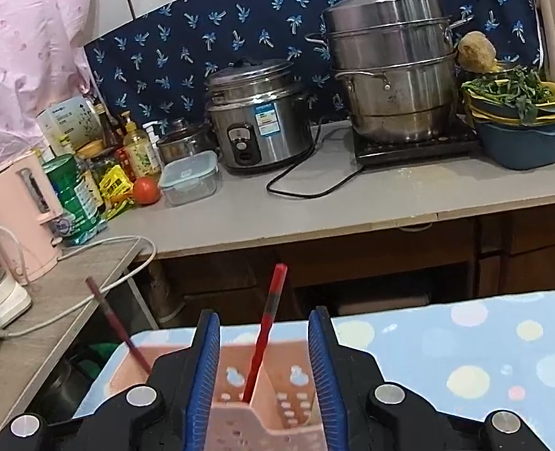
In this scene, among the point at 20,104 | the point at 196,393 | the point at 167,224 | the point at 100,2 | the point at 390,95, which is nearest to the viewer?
the point at 196,393

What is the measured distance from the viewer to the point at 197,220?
2.696 feet

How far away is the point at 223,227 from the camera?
0.763 m

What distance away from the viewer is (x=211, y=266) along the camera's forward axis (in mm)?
885

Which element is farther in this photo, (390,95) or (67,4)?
(67,4)

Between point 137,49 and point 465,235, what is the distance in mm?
1106

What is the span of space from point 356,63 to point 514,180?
394 millimetres

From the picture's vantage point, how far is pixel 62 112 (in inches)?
42.05

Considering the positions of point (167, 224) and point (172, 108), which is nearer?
point (167, 224)

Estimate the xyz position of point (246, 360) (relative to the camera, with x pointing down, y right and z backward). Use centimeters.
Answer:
(11.3, -2.6, -31.3)

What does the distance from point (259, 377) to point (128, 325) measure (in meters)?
0.638

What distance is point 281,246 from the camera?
80.8 cm

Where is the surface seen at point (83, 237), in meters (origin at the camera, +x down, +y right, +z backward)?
(0.028, -0.468, -0.863)

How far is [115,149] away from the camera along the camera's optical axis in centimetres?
106.3

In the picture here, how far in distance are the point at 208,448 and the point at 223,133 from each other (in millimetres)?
772

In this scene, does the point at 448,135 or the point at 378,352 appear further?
the point at 448,135

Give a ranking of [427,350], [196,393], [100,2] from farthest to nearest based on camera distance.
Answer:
[100,2] > [427,350] > [196,393]

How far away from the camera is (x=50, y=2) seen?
889 mm

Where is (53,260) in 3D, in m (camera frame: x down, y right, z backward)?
(0.076, -0.483, -0.743)

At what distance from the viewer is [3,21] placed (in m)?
0.793

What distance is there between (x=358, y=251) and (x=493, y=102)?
0.405 m

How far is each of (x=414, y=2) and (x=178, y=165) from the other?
69.4 centimetres

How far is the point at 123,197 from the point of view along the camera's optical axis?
983 millimetres
